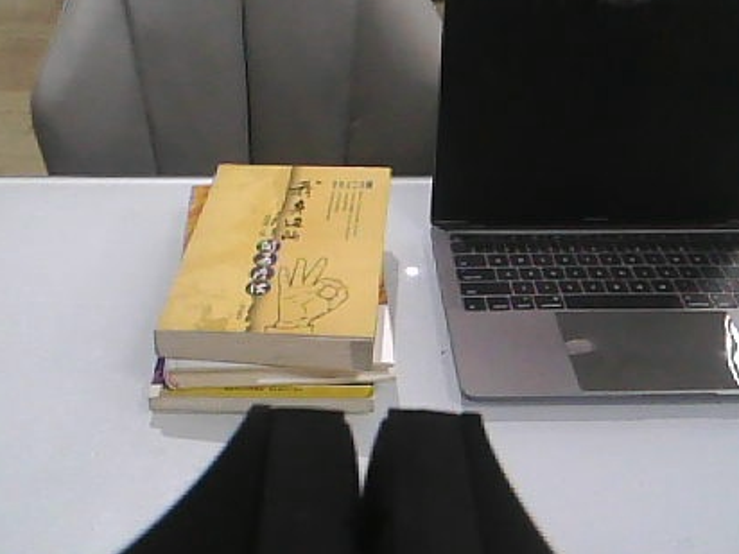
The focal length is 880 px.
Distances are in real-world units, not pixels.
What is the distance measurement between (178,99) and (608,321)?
2.004ft

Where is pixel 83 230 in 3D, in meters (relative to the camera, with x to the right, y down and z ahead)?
(-0.248, -0.040, 0.764)

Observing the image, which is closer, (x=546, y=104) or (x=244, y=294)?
(x=244, y=294)

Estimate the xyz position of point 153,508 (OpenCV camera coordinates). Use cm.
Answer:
(-13.2, 14.2, 54.1)

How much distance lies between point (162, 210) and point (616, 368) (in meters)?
0.414

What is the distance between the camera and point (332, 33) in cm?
105.4

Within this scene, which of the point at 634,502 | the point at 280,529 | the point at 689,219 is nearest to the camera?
the point at 280,529

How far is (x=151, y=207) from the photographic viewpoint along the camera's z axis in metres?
0.794

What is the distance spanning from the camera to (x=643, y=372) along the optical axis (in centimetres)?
63.5

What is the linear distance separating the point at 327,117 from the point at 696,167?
49.3 centimetres

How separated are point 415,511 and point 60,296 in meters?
0.650

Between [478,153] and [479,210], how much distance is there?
0.177 feet

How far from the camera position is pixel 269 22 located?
3.463 feet

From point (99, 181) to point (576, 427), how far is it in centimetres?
49.0

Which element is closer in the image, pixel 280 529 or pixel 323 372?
pixel 280 529

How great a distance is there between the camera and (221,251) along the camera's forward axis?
64.1 cm

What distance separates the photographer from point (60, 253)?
73.6 cm

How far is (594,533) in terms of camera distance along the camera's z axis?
0.535m

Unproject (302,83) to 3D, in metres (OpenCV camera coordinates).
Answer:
(-0.083, -0.239, 1.086)

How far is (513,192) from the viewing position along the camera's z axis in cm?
76.2

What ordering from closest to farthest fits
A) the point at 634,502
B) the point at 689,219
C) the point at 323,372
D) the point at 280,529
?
the point at 280,529, the point at 634,502, the point at 323,372, the point at 689,219

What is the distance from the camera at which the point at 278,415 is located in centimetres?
11.3

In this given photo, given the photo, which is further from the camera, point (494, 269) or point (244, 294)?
point (494, 269)
